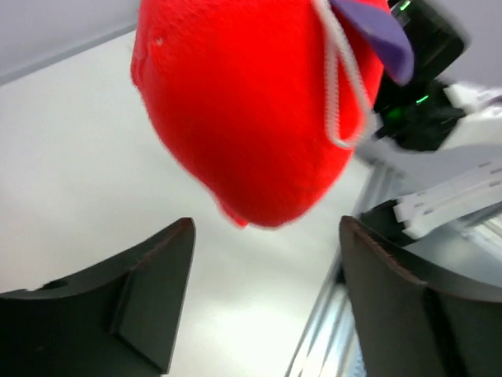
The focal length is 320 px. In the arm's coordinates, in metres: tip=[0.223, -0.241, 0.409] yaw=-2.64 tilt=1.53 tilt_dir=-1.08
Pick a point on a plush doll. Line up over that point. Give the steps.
Plush doll: at (246, 86)
Where the gripper would land: (179, 360)
Gap right in the picture ~ -0.025 m (measured in the arm's xy plane; from this camera angle, the point appears right of the landing spot)
Gap up in the picture ~ 0.022 m
Picture right, in the arm's axes = (cos(yaw), sin(yaw)) = (cos(-2.64), sin(-2.64)) = (-0.877, -0.481)
Picture up, in the arm's axes = (-sin(yaw), cos(yaw)) = (0.481, -0.877)
Move = gap right * picture right + gap up * picture up = -0.025 * (-0.877, -0.481) + 0.022 * (0.481, -0.877) = (0.033, -0.007) m
Target = tip + move = (0.223, -0.241) + (0.033, -0.007) = (0.256, -0.248) m
Length of the move = sqrt(0.033**2 + (-0.007)**2) = 0.034 m
Already lined up (within 0.02 m)? 0.034 >= 0.02, so no
